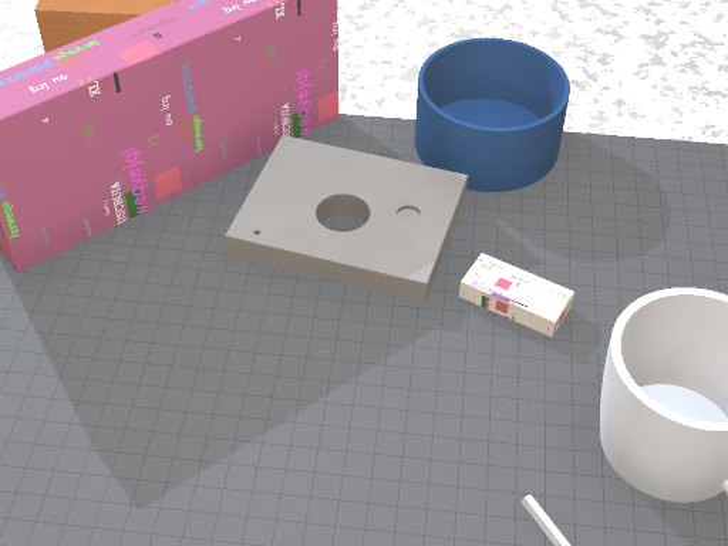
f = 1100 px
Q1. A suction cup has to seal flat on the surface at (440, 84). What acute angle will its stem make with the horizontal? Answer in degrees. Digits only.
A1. 0

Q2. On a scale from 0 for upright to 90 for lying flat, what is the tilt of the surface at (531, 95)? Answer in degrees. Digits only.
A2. 0

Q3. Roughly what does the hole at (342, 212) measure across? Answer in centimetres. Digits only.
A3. 4

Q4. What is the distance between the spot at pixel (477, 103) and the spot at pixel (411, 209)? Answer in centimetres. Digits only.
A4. 14

